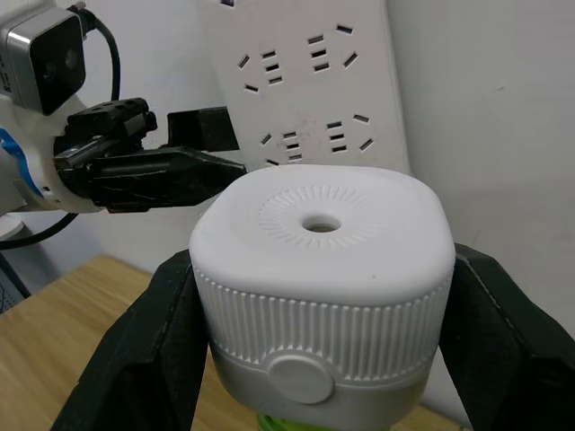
Prompt: Which of these is closer to the viewer: the spot at pixel (160,293) or the spot at pixel (234,97)? Use a full sentence.
Response: Of the spot at pixel (160,293) and the spot at pixel (234,97), the one in front from the camera's view is the spot at pixel (160,293).

Prompt: Could you estimate how far the spot at pixel (343,157) is from the camera (cm)? Use a full sentence.
Response: The spot at pixel (343,157) appears at a camera distance of 17.4 cm.

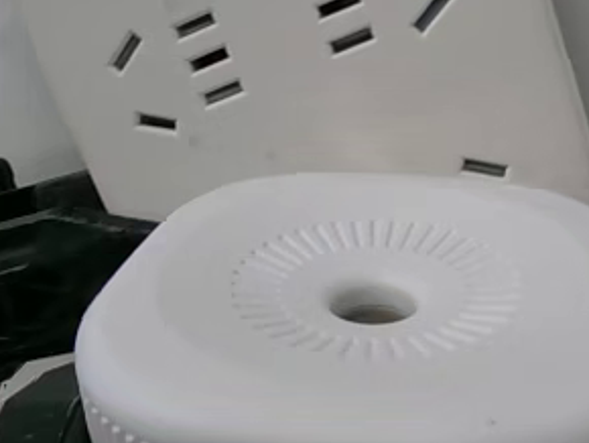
Prompt: Which of these is closer to the viewer: the spot at pixel (175,43) or the spot at pixel (303,417)? Use a full sentence.
Response: Of the spot at pixel (175,43) and the spot at pixel (303,417), the one in front from the camera's view is the spot at pixel (303,417).

Prompt: Could you estimate how far the spot at pixel (234,269) is from the camera (cm)? Use a full sentence.
Response: The spot at pixel (234,269) appears at a camera distance of 8.7 cm.

